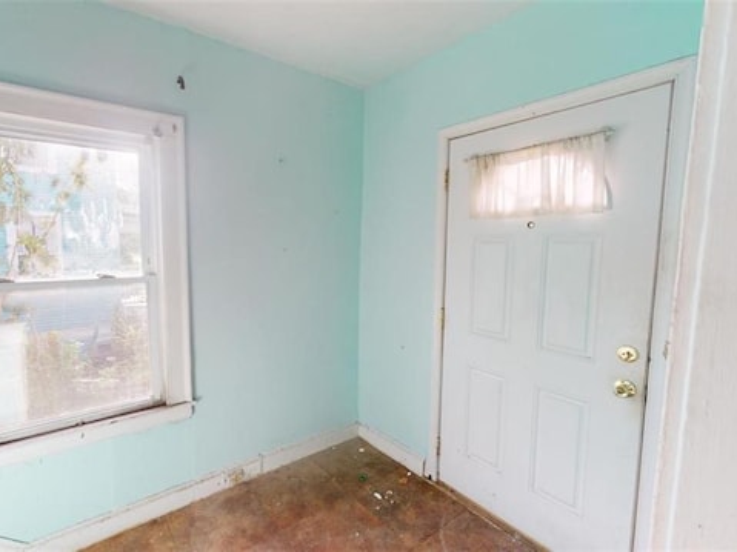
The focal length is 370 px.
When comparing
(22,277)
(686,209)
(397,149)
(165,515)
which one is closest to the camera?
(686,209)

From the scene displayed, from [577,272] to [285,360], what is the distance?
1612 millimetres

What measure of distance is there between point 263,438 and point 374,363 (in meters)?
0.88

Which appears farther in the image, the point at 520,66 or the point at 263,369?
the point at 263,369

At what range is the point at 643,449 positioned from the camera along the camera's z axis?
61.5 inches

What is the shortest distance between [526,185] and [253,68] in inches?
61.0

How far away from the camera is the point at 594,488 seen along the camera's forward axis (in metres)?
1.69

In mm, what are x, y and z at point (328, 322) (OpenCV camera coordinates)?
(-292, 312, 2493)

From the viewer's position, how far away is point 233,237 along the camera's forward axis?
1.97 m

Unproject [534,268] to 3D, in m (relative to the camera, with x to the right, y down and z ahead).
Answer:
(0.73, -0.04, 1.81)

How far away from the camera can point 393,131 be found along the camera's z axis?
2.36 metres

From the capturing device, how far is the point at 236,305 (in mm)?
2022

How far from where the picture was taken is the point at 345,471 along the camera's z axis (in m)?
2.31

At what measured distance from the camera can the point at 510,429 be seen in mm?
1942

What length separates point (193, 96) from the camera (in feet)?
5.80

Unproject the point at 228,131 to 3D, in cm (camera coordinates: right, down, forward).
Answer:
(-76, -78, 190)

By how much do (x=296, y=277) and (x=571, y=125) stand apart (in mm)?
1567

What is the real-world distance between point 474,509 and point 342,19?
8.40 ft

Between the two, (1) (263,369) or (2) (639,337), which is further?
(1) (263,369)

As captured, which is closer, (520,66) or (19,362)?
(19,362)

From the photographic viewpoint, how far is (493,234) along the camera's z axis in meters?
1.94

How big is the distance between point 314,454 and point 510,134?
2208 mm

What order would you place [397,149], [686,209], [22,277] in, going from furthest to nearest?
[397,149]
[22,277]
[686,209]
